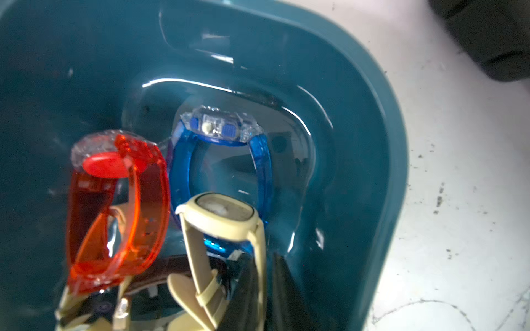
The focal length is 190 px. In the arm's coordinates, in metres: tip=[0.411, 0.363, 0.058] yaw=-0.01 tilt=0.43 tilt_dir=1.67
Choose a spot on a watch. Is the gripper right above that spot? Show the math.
Watch: at (210, 125)
Where the gripper would land: (263, 268)
Gap right in the picture ≈ -0.025 m
Gap up in the picture ≈ 0.067 m
Picture right, in the arm's axes = (cos(yaw), sin(yaw)) = (cos(-0.01), sin(-0.01)) = (1.000, -0.010)
Picture up, in the arm's axes = (-sin(yaw), cos(yaw)) = (0.010, 1.000)
Move = gap right × picture right + gap up × picture up = -0.025 × (1.000, -0.010) + 0.067 × (0.010, 1.000) = (-0.024, 0.067) m
Target = tip + move = (0.411, 0.363) + (-0.024, 0.067) = (0.387, 0.430) m
Distance to move = √((-0.024)² + 0.067²) = 0.071 m
Lined up (within 0.02 m)? 0.071 ≥ 0.02, so no
